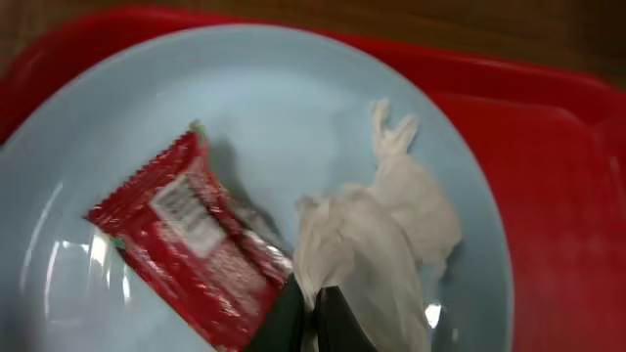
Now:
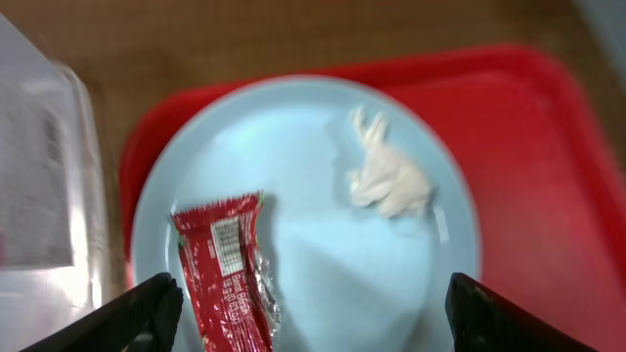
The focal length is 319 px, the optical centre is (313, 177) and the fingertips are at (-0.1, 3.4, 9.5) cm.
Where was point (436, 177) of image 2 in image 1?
[467, 224]
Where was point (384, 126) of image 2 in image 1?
[411, 135]
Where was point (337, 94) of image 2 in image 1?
[362, 71]
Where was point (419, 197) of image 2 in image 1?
[443, 246]
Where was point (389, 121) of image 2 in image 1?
[418, 131]
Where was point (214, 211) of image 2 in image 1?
[146, 182]
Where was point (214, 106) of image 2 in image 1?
[180, 34]
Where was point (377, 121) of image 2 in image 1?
[404, 125]
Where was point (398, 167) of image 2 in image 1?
[424, 196]
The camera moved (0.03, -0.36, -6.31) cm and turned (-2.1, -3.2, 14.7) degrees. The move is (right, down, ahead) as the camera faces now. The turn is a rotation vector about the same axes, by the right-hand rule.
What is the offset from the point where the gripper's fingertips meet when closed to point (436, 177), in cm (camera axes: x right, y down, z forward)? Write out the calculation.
Same point in image 1: (467, 224)
Lens distortion: small
Corrected for the turn = (467, 224) rotated by (2.1, 3.2, -14.7) degrees = (495, 170)
Shift in x = 495 - 436 = 59 px
Pixels from centre = 495 - 313 = 182 px
Depth = (focal length * move right - pixels from centre * move ahead) / shift = (319 * 0.03 - 182 * (-6.31)) / 59 = (9.57 - (-1148.42)) / 59 = 1157.99 / 59 = 19.6 cm
Right of the camera = (x - centre x) * depth / focal length = (436 - 313) * 19.6 / 319 = 7.6 cm
Down from the camera = (y - centre y) * depth / focal length = (177 - 177) * 19.6 / 319 = 0.0 cm
Offset = (right, down, depth) - fingertips = (7.6, 0.0, 19.6) - (-0.1, 3.4, 9.5) = (7.7, -3.4, 10.1) cm
Would closing now pinch that exact spot? no
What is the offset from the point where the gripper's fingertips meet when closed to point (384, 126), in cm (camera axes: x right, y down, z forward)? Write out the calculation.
Same point in image 1: (411, 135)
Lens distortion: small
Corrected for the turn = (411, 135) rotated by (2.1, 3.2, -14.7) degrees = (416, 96)
Shift in x = 416 - 384 = 32 px
Pixels from centre = 416 - 313 = 103 px
Depth = (focal length * move right - pixels from centre * move ahead) / shift = (319 * 0.03 - 103 * (-6.31)) / 32 = (9.57 - (-649.93)) / 32 = 659.5 / 32 = 20.6 cm
Right of the camera = (x - centre x) * depth / focal length = (384 - 313) * 20.6 / 319 = 4.6 cm
Down from the camera = (y - centre y) * depth / focal length = (126 - 177) * 20.6 / 319 = -3.3 cm
Offset = (right, down, depth) - fingertips = (4.6, -3.3, 20.6) - (-0.1, 3.4, 9.5) = (4.7, -6.7, 11.1) cm
Would closing now pinch that exact spot? no
